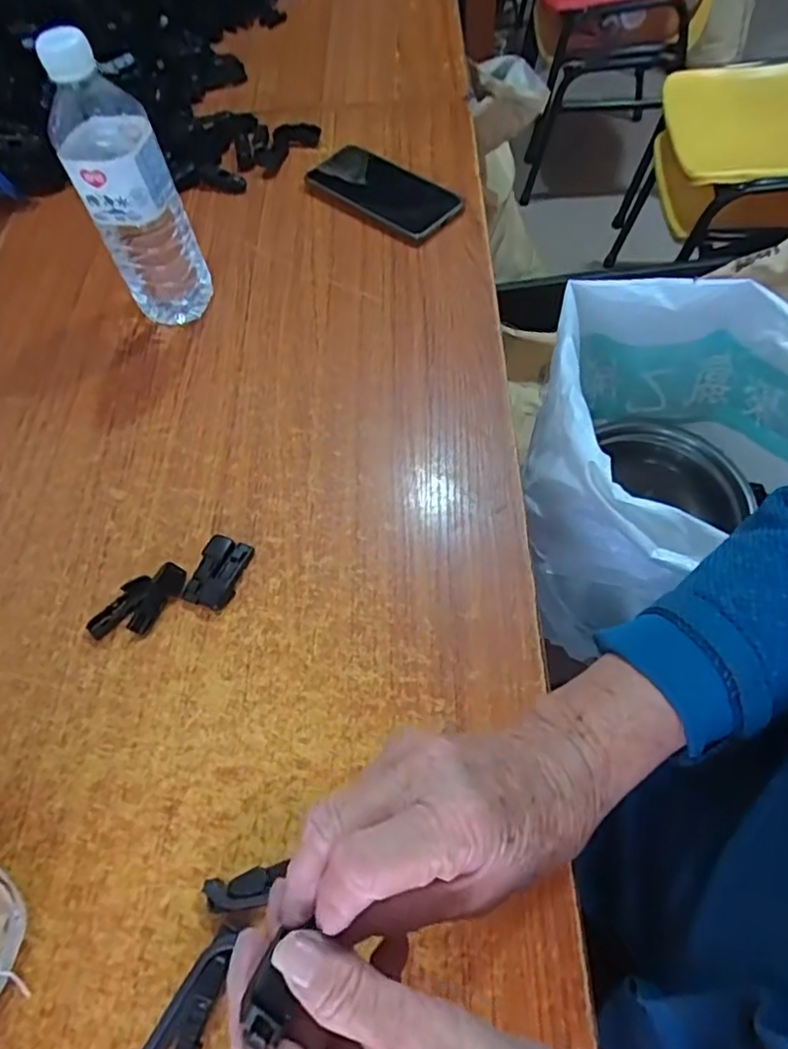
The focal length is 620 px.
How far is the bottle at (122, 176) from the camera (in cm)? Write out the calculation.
Edge pixels: (48, 29), (194, 321)
Actual span ≈ 26.1 cm
Span in pixels = √((194 - 48)² + (321 - 29)²) = 326 px
Distance from the camera = focal length · actual span / span in pixels = 620 · 26.1 / 326 = 49.6 cm
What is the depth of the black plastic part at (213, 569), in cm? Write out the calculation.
Edge pixels: (234, 541), (201, 607)
Actual span ≈ 5.2 cm
Span in pixels = √((234 - 201)² + (607 - 541)²) = 74 px
Distance from the camera = focal length · actual span / span in pixels = 620 · 5.2 / 74 = 43.6 cm
